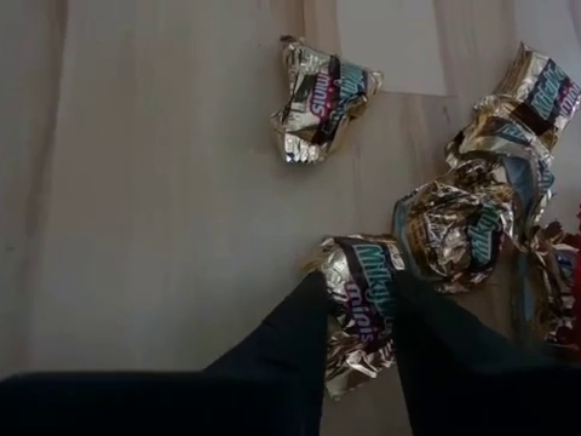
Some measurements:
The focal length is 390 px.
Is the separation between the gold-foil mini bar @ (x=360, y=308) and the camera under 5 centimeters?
no

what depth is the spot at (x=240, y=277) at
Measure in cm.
11.8 centimeters

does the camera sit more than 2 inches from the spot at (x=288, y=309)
yes

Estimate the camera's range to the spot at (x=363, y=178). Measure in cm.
13.3 centimeters

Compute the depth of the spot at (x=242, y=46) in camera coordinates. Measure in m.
0.139 meters

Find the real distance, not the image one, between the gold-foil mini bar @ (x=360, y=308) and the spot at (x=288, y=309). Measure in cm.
3.3 centimeters

